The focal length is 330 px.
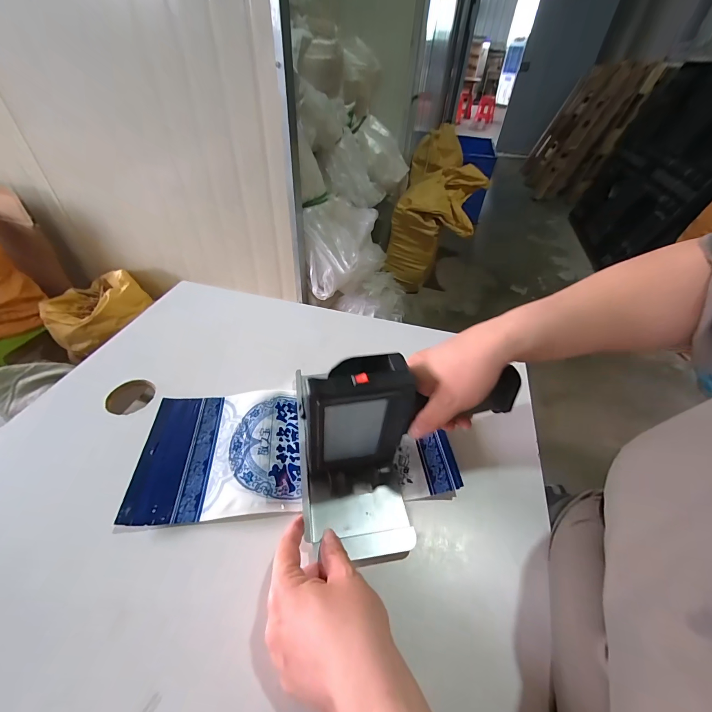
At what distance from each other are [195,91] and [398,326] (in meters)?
0.932

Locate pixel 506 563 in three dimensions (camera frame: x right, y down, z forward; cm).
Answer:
(13.7, 18.9, 29.6)

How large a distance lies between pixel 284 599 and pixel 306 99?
1.349m

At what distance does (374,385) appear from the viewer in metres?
0.264

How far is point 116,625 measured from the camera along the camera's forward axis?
0.859ft

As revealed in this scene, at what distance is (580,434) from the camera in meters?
1.246

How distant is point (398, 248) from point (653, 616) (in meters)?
1.663

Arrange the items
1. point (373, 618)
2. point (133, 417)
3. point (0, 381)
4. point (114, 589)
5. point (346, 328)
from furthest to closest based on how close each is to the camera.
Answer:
point (0, 381) > point (346, 328) > point (133, 417) > point (114, 589) > point (373, 618)

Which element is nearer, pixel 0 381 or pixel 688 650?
pixel 688 650

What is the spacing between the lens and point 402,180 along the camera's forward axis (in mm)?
1512

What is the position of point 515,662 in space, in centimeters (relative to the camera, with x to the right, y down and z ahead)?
(12.2, 23.4, 24.9)

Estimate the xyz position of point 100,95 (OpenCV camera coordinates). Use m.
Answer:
(-0.753, -0.770, 0.960)

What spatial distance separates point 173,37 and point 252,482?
109.3 cm

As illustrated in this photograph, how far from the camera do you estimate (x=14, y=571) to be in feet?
0.924

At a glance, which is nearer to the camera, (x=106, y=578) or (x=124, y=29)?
(x=106, y=578)

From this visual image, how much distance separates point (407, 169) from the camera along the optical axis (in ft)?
5.023

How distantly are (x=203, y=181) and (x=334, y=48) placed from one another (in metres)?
0.646

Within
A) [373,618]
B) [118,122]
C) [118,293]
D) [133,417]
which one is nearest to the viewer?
[373,618]

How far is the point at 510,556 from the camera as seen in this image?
0.982ft

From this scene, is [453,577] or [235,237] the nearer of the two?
[453,577]

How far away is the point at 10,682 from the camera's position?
0.755ft

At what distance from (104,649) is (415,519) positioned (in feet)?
0.888

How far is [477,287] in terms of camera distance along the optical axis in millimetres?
1854
